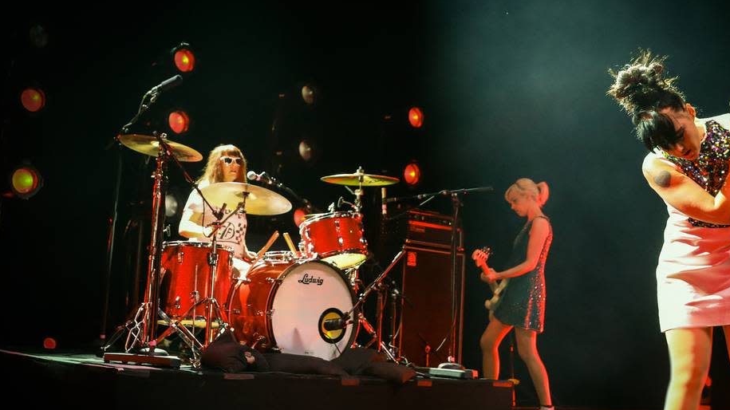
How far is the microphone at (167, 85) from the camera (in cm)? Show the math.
Opposite edges: (151, 93), (182, 75)
Actual span across the line of sight ≈ 23.2 cm
Apparent span = √((182 − 151)² + (93 − 75)²) = 36 px
Focal length ≈ 710 px
Depth = focal length × actual span ÷ apparent span = 710 × 23.2 ÷ 36 = 457.6 cm
